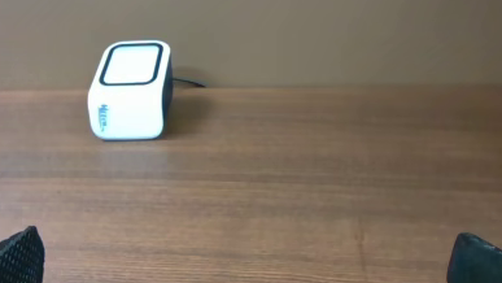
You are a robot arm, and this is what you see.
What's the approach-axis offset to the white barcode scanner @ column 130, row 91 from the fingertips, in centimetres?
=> 38.0
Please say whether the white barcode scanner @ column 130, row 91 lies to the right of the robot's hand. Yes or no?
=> no
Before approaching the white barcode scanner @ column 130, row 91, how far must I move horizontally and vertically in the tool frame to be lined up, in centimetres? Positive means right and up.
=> [-13.9, -12.6]
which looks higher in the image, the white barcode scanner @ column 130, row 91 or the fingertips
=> the white barcode scanner @ column 130, row 91
